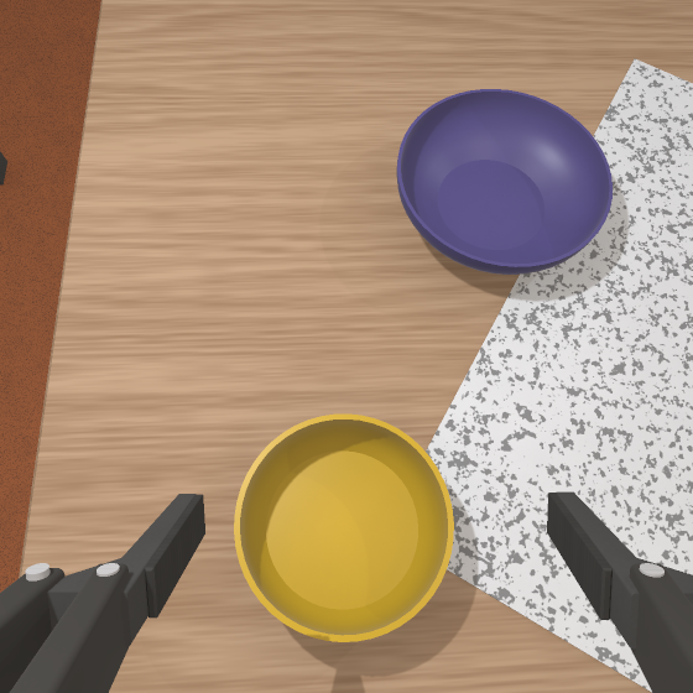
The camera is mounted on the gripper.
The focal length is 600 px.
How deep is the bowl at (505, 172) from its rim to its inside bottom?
1.1 in.
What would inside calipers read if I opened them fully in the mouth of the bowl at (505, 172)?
4.5 in.
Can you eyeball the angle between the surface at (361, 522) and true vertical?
90 degrees.
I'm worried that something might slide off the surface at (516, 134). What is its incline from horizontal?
37 degrees.
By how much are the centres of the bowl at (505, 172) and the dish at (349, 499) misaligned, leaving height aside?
8.1 in.
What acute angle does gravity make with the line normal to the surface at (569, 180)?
37 degrees.
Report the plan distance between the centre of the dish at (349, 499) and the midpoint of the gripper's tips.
0.4 in.
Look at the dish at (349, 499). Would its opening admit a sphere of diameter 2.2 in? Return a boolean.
True
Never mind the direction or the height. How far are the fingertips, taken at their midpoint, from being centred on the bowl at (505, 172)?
8.3 in.
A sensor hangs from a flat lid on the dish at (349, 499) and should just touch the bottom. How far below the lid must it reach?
1.1 in.
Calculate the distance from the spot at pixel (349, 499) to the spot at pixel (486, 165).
8.6 in.
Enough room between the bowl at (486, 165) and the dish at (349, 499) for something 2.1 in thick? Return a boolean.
True
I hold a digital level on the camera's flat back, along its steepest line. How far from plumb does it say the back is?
68 degrees.
